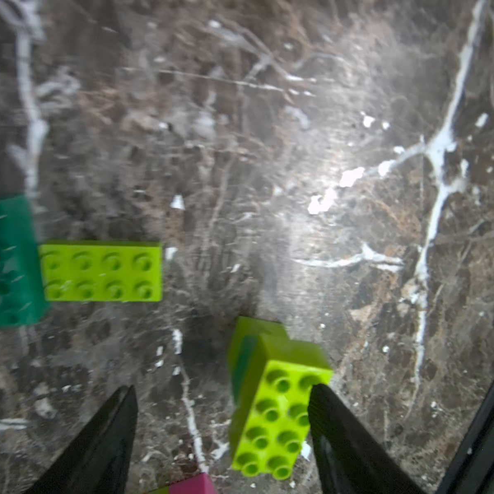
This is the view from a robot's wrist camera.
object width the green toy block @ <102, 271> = 3.2 cm.
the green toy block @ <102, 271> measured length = 6.3 cm.
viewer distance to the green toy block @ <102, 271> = 15.4 cm.
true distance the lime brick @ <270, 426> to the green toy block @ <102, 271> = 11.3 cm.
